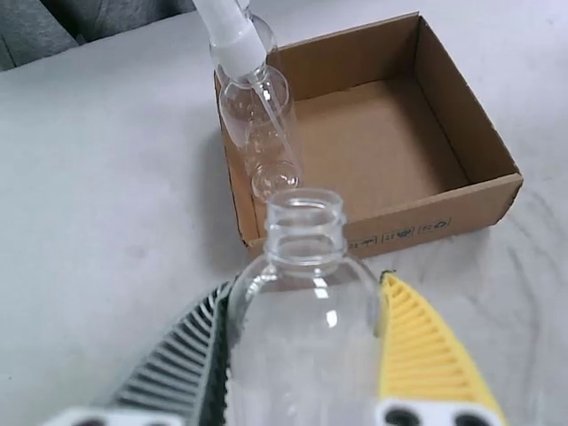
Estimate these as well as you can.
Q: Straight-line distance, point (x=402, y=195) to the uncapped bottle at (x=302, y=356), in centimeters?
A: About 19.5 cm.
Q: Straight-line distance, point (x=516, y=70) to point (x=32, y=26), in centimeters?
A: About 44.2 cm.
Q: Straight-line distance, point (x=202, y=72) to point (x=5, y=327), in centimeters?
A: About 25.1 cm.
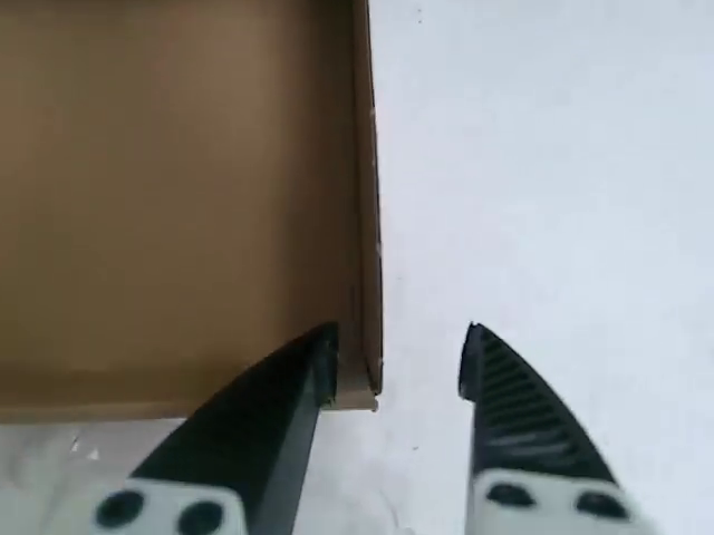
Q: Straight-line distance, point (x=290, y=315) to the box wall at (x=367, y=223), in centimeters?
A: About 4.5 cm.
Q: Straight-line distance, point (x=401, y=109) to point (x=599, y=87), in centimeters?
A: About 7.9 cm.
Q: Straight-line distance, point (x=32, y=40) to point (x=20, y=313), in centimeters?
A: About 10.0 cm.
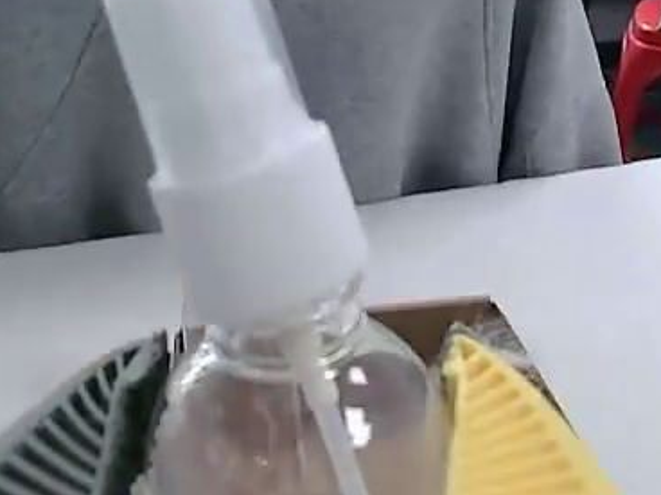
Q: Straight-line distance, point (x=394, y=318) to the upright bottle at (x=250, y=442), in centimeters?
A: About 26.0 cm.
Q: Straight-line distance, point (x=591, y=277) to point (x=139, y=183), in centimeters?
A: About 28.3 cm.
Q: Straight-line distance, point (x=293, y=458) to point (x=588, y=130), in centimeters?
A: About 49.3 cm.
